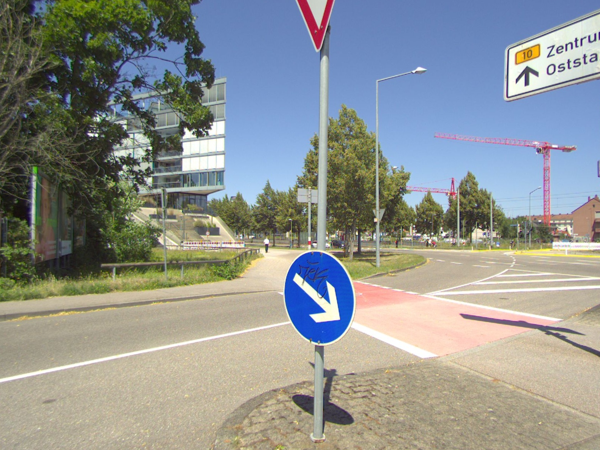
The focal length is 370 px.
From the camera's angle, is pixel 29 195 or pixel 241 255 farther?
pixel 241 255

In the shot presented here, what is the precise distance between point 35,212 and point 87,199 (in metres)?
2.57

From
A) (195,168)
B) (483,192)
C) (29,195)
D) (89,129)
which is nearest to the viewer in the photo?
(29,195)

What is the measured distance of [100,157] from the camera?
15.7 m

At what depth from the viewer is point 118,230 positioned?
76.5 ft

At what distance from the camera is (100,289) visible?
32.3ft

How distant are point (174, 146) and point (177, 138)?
70 cm

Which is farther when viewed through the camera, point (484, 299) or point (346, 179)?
point (346, 179)

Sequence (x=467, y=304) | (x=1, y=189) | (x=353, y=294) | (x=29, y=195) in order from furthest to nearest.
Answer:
(x=1, y=189), (x=29, y=195), (x=353, y=294), (x=467, y=304)

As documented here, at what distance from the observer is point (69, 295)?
9242mm

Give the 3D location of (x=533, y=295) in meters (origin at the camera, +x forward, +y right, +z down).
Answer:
(9.77, 5.96, 1.73)

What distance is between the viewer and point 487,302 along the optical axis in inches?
341

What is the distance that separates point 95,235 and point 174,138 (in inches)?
508

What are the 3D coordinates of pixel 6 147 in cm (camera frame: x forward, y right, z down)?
(1005, -811, -206)

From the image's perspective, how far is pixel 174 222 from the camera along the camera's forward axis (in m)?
55.6

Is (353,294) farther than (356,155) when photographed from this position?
No

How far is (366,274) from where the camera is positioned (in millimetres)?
15670

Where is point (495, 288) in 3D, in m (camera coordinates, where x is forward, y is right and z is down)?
(11.19, 5.73, 1.79)

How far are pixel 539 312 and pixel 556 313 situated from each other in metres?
0.29

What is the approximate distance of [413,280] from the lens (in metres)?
13.4

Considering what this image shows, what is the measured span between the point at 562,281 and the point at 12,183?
715 inches

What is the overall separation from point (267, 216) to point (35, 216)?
2494 inches

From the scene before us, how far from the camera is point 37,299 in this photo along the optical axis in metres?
8.58
